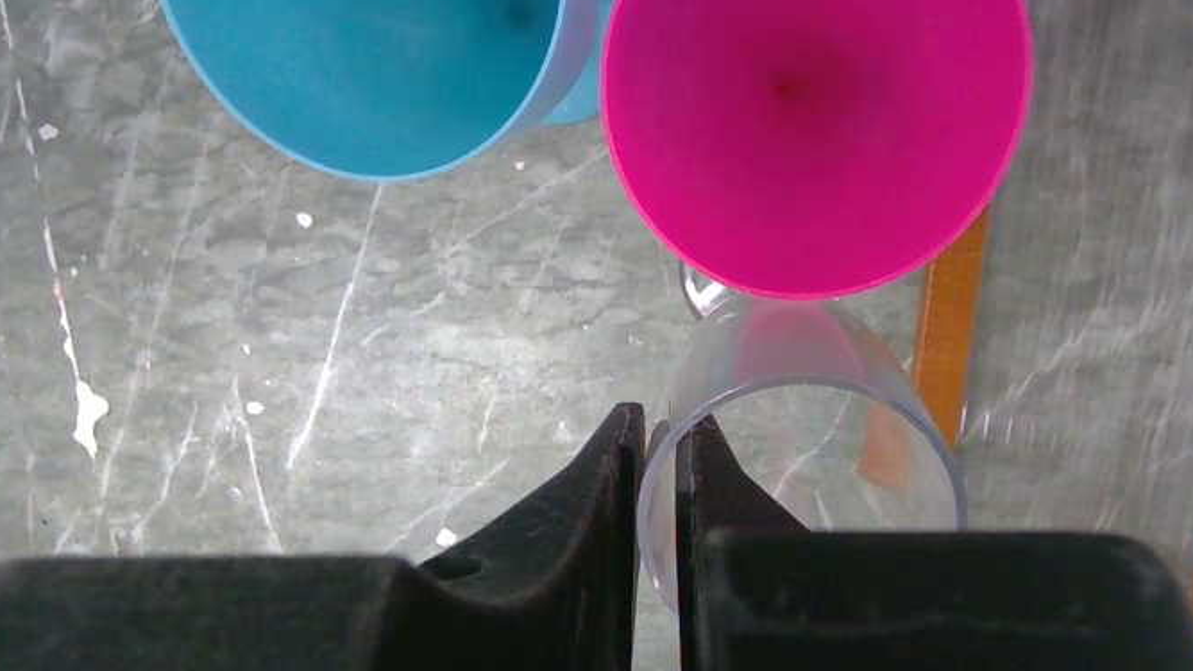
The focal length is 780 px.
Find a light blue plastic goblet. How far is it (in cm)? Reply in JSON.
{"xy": [362, 25], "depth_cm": 19.2}
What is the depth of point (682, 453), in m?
0.120
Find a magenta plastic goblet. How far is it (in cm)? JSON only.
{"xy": [811, 88], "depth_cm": 19.7}
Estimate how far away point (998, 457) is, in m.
0.345
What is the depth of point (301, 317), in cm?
34.3
